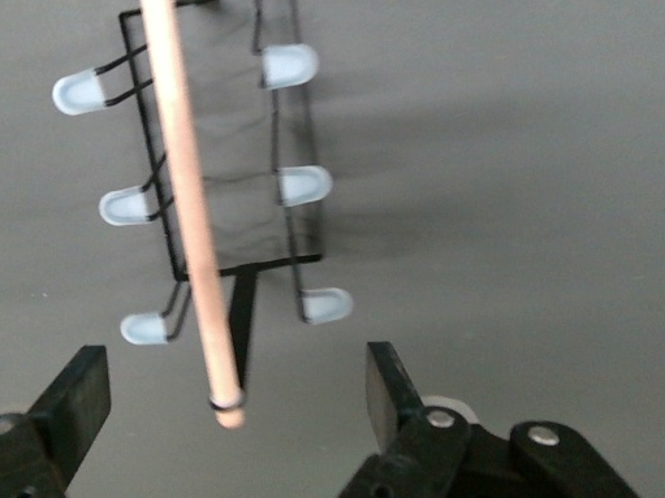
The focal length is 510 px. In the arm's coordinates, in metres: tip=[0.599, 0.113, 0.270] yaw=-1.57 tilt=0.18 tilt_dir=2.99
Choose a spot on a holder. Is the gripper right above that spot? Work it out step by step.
Holder: pixel (241, 226)
Spot straight below the gripper: (266, 181)
Gap right in the image ≈ -0.023 m
Gap up in the image ≈ -0.040 m
Image right, in the arm's axes = (cos(yaw), sin(yaw)) = (cos(-1.57), sin(-1.57)) = (0.001, -1.000)
Image up, in the arm's axes = (-sin(yaw), cos(yaw)) = (1.000, 0.001)
Move = gap right · image right + gap up · image up = -0.023 · (0.001, -1.000) + (-0.040) · (1.000, 0.001) = (-0.040, 0.023) m
Target = tip + move = (0.599, 0.113) + (-0.040, 0.023) = (0.559, 0.136) m
Length of the move = √((-0.040)² + 0.023²) = 0.046 m
Lined up (within 0.02 m)? 0.046 ≥ 0.02, so no
